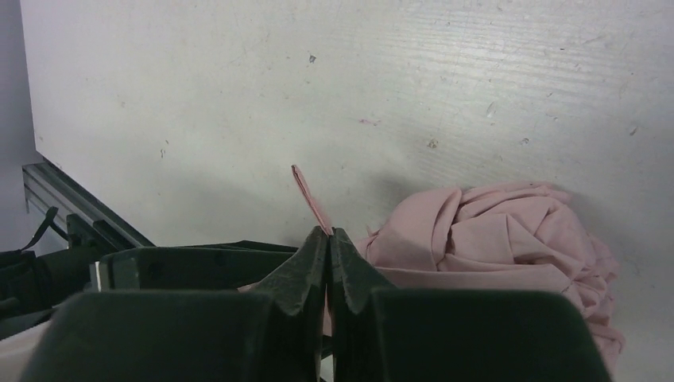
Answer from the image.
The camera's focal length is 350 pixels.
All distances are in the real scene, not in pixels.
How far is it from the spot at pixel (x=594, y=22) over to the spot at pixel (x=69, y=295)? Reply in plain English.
Going straight from the spot at pixel (x=594, y=22) to the spot at pixel (x=69, y=295) covers 21.1 in.
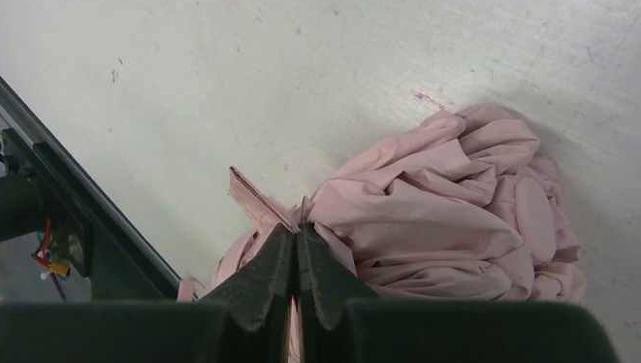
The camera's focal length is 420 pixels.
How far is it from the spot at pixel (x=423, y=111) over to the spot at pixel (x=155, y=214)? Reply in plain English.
Going straight from the spot at pixel (x=423, y=111) to the spot at pixel (x=155, y=214) covers 8.6 in.
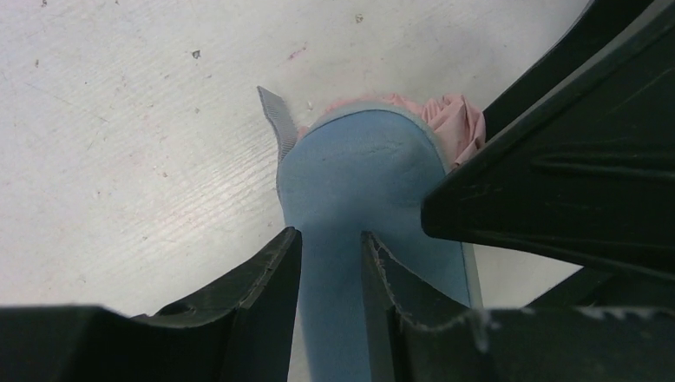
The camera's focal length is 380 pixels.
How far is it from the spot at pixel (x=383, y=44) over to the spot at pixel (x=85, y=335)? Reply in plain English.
Going straight from the spot at pixel (x=383, y=44) to the spot at pixel (x=85, y=335) covers 8.4 in.
